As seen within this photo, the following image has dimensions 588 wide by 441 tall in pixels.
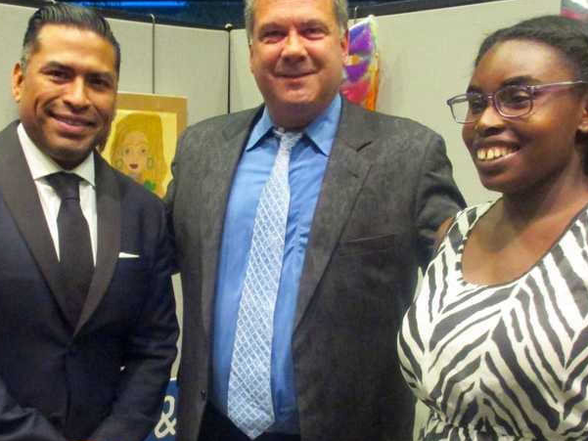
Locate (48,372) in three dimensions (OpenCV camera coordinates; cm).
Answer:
(-45, 28, 143)

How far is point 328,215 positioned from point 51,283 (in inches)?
21.2

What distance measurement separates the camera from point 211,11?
4.22 m

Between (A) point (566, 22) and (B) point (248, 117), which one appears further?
(B) point (248, 117)

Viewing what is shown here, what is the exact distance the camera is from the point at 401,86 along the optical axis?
7.19 ft

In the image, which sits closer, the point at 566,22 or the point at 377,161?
the point at 566,22

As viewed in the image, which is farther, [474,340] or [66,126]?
[66,126]

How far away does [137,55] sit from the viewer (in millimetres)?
2367

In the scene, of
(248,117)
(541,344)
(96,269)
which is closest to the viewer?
(541,344)

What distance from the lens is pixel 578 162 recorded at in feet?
3.94

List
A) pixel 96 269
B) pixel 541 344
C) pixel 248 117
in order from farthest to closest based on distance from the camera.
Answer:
pixel 248 117, pixel 96 269, pixel 541 344

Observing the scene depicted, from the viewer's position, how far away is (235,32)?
258 centimetres

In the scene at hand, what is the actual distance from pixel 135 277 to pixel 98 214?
14 cm

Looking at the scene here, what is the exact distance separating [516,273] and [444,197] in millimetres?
413

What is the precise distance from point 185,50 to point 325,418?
4.58 feet

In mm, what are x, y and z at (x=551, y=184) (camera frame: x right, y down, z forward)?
(399, -56, 1205)

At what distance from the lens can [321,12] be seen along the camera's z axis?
1629mm

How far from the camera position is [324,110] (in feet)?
5.46

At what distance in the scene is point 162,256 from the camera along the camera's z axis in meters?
1.64

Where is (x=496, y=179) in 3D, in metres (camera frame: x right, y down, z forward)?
(0.32, -0.06, 1.21)

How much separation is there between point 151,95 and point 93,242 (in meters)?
0.99

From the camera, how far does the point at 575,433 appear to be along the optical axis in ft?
3.64

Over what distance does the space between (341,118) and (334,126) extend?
0.02 m
